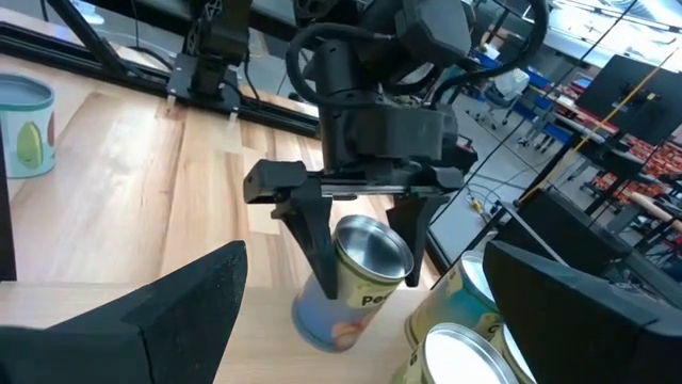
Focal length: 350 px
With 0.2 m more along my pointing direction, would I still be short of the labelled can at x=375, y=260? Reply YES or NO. NO.
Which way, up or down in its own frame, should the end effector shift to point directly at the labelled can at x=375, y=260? Down.
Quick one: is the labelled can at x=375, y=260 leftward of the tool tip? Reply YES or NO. NO.
